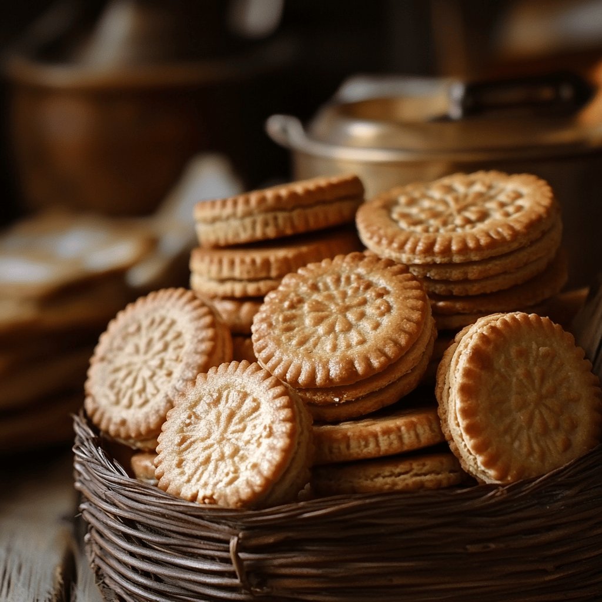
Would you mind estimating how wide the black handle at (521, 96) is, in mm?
Best guess: 17 millimetres.
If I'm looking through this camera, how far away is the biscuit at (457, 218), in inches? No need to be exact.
17 inches, roughly.
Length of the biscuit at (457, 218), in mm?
70 millimetres.
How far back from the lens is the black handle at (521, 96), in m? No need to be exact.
Approximately 0.58 metres.
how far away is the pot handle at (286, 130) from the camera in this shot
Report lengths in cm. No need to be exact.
Looks like 63 centimetres.
